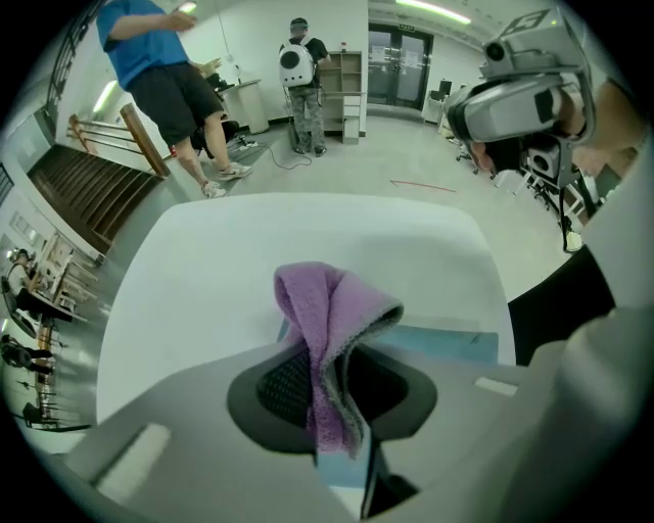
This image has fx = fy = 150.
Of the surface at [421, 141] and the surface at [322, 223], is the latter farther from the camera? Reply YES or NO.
NO
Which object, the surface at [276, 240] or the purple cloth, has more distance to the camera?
The surface at [276, 240]
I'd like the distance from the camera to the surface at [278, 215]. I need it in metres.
0.205 meters
